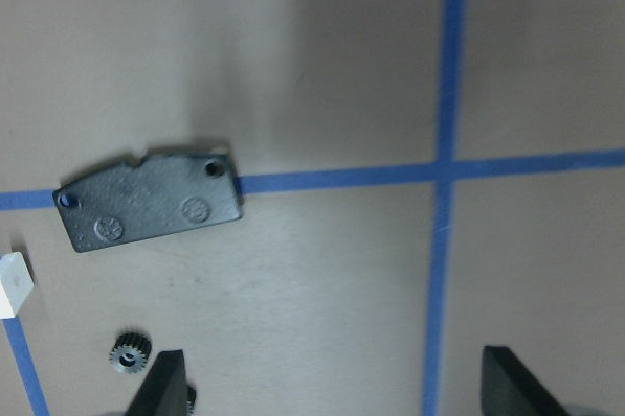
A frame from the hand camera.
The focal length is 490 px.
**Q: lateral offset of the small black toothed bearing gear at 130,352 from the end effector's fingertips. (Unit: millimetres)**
104 mm to the left

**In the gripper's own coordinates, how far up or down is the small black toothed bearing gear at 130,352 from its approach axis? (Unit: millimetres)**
49 mm down

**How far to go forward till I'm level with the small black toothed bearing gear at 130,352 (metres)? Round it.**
about 0.11 m

